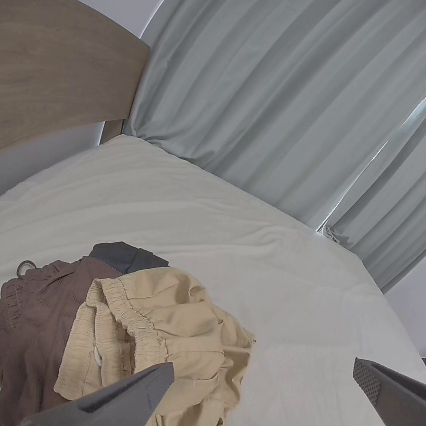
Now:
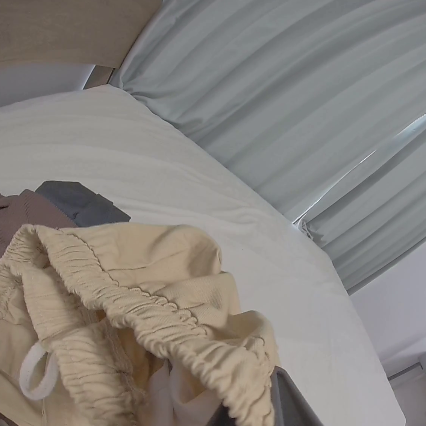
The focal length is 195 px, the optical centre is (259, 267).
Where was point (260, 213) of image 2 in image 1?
[283, 229]
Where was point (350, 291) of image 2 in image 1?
[384, 290]
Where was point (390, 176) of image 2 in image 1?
[405, 166]
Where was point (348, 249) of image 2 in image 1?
[377, 246]
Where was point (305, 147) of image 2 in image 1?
[315, 156]
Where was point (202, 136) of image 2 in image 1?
[217, 165]
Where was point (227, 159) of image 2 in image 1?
[244, 182]
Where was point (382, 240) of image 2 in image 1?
[410, 231]
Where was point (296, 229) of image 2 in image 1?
[321, 235]
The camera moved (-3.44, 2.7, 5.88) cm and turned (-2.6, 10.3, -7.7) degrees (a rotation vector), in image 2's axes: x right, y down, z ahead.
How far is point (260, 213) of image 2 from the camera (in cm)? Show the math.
In image 1: (283, 229)
Lens distortion: small
Corrected for the turn = (283, 229) rotated by (2.6, -10.3, 7.7) degrees = (253, 221)
Parallax in y = 221 - 213 = 8 px, too small to triangulate
Estimated depth ~ 95.3 cm
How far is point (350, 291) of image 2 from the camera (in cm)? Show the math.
In image 1: (384, 290)
Lens distortion: too large to triangulate
Estimated depth ~ 222.6 cm
